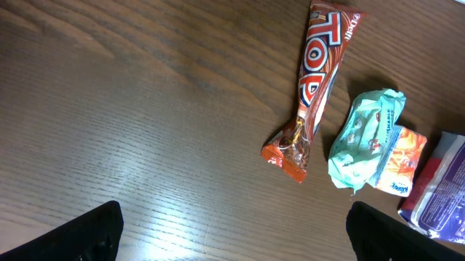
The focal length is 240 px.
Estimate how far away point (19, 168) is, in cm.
21.9
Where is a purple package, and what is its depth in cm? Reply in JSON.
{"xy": [431, 210], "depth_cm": 26.9}
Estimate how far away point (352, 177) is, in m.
0.244
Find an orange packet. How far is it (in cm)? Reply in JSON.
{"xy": [335, 19], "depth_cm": 21.5}
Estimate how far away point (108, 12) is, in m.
0.207
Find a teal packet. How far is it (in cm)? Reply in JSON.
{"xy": [362, 141], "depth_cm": 24.6}
